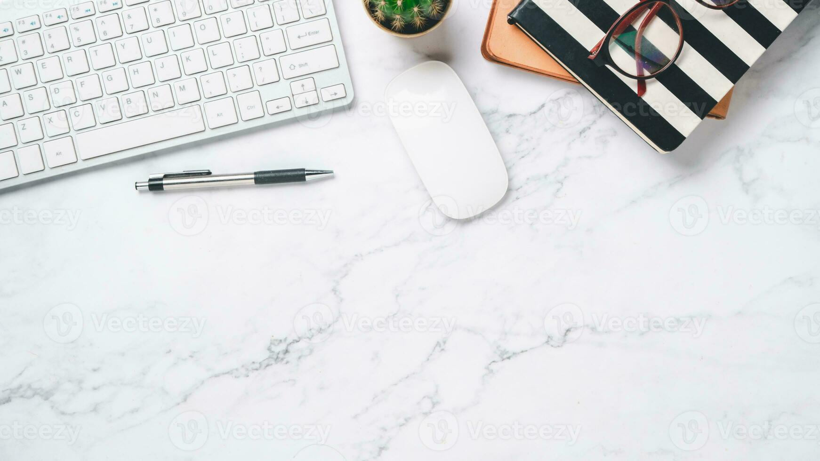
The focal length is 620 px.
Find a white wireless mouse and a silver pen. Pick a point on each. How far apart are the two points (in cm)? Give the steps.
White wireless mouse: at (447, 139), depth ≈ 43.7 cm
Silver pen: at (227, 179), depth ≈ 44.8 cm
Gap across the image ≈ 16.0 cm
Depth gap = 44.8 - 43.7 = 1.1 cm
Distance = √(gap across the image² + depth gap²) = √(16.0² + 1.1²) = 16.0 cm
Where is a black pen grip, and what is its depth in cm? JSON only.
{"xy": [279, 176], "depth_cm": 44.8}
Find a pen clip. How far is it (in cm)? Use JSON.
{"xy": [180, 173], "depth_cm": 45.2}
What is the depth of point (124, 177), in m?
0.461
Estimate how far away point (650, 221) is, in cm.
45.7
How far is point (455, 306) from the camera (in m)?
0.459
